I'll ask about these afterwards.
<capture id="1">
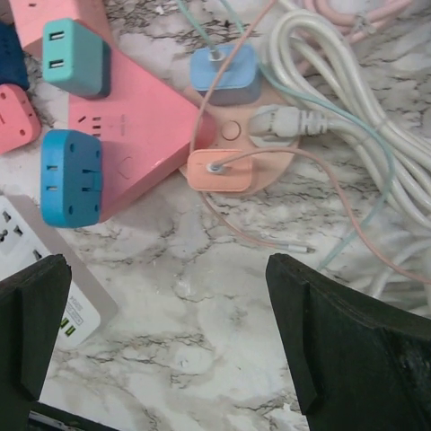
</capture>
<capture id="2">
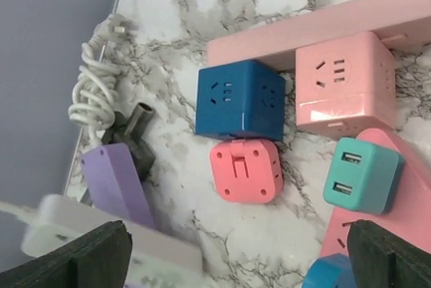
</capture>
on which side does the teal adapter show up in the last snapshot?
Right.
